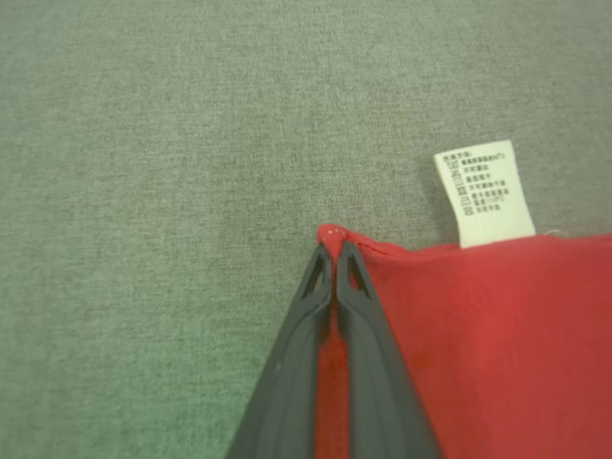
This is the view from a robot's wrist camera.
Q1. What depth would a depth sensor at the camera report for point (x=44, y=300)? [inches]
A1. 4.1 inches

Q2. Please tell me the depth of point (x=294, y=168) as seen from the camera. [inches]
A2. 4.4 inches

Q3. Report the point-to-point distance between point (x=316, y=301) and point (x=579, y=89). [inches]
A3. 5.8 inches

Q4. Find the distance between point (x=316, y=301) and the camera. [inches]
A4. 3.2 inches

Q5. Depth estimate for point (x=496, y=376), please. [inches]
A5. 3.4 inches

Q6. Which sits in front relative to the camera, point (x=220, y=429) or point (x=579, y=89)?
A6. point (x=220, y=429)

